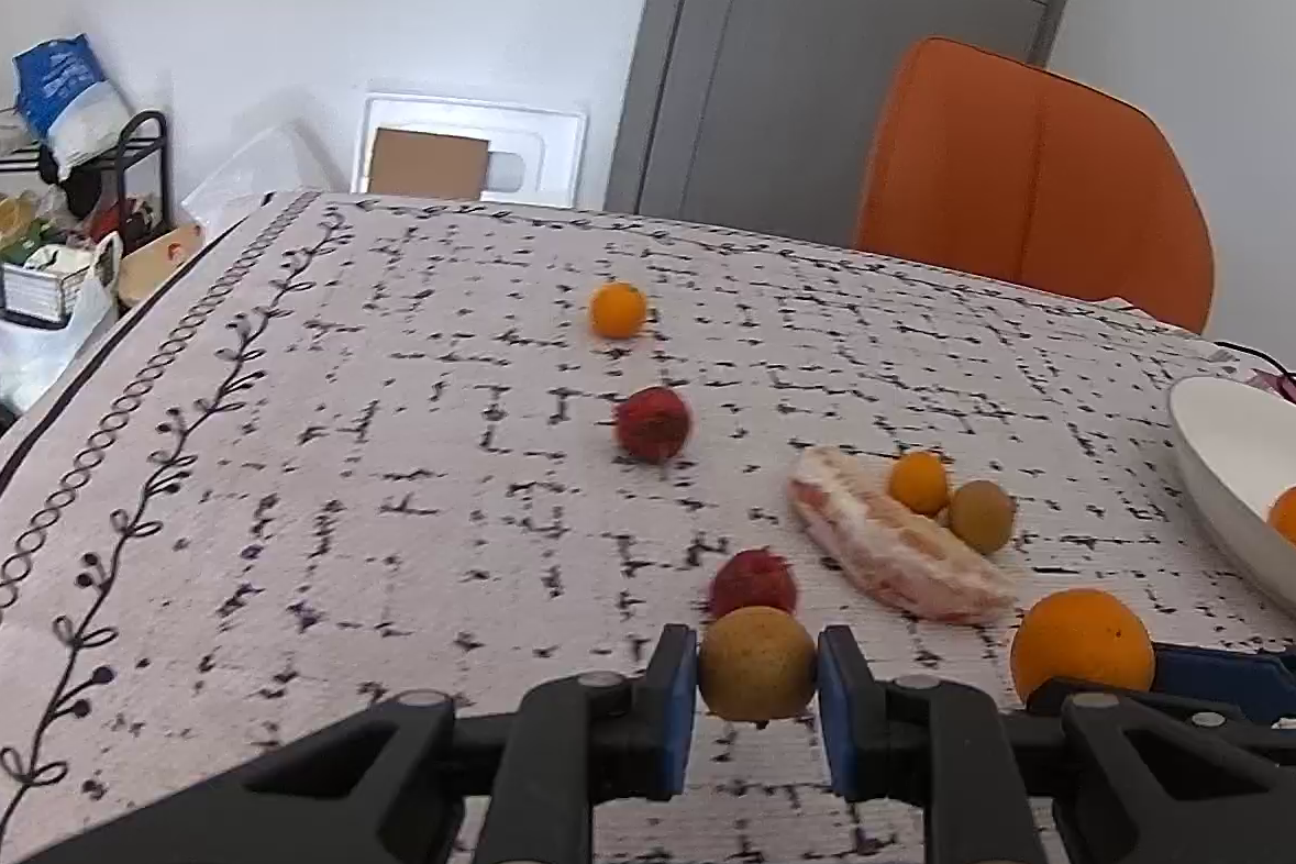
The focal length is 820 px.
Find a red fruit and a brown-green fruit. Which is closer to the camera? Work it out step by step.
Red fruit: at (650, 419), depth ≈ 26.6 cm
Brown-green fruit: at (760, 652), depth ≈ 14.0 cm
Comparison: 14.0 < 26.6
Answer: brown-green fruit
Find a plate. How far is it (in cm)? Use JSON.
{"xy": [1249, 444], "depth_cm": 39.7}
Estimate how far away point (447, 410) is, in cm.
27.4
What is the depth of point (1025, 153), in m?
0.806
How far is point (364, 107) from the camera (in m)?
1.416
